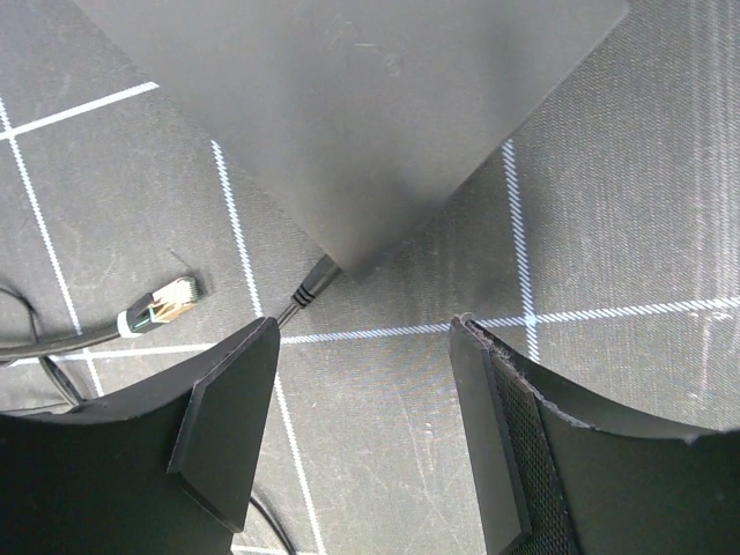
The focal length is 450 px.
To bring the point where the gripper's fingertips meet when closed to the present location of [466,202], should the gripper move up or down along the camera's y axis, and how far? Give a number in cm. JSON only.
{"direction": "up", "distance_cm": 4.2}

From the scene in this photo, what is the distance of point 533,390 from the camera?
0.088m

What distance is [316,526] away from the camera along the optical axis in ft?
0.679

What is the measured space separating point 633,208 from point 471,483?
0.383 ft

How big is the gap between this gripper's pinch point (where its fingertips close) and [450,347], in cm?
3.5

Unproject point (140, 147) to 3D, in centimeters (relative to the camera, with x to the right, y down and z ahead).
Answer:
(-9.4, -5.3, 18.2)

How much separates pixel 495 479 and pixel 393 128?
9.3 centimetres

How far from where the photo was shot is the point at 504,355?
110 mm

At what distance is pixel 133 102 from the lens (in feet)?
0.583

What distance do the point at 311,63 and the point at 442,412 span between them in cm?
12.8

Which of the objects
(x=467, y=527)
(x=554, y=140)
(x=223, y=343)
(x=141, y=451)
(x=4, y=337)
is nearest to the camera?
(x=141, y=451)

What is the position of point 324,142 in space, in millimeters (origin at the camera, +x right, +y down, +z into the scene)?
(-14, -39, 132)

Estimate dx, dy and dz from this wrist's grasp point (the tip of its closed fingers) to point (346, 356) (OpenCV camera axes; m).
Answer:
(-0.007, 0.013, 0.029)

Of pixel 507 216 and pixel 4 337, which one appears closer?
pixel 507 216

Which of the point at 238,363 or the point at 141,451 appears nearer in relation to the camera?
the point at 141,451

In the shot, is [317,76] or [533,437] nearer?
[533,437]

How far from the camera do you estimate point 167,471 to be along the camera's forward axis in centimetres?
7.1

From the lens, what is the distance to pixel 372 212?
0.134m

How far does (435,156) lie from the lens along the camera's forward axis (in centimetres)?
12.4

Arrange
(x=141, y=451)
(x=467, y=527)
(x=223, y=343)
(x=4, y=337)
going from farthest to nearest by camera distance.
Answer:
(x=4, y=337) → (x=467, y=527) → (x=223, y=343) → (x=141, y=451)

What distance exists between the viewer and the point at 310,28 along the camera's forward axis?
0.124 meters

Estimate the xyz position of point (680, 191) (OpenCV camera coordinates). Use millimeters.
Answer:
(90, -25, 130)

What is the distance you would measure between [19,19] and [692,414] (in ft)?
0.958

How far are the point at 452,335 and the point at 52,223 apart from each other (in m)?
0.188

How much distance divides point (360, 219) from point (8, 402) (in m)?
0.248

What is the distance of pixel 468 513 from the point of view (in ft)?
0.593

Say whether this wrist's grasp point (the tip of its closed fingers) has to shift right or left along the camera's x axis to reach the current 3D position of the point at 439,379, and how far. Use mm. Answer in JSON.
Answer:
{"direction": "right", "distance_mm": 28}
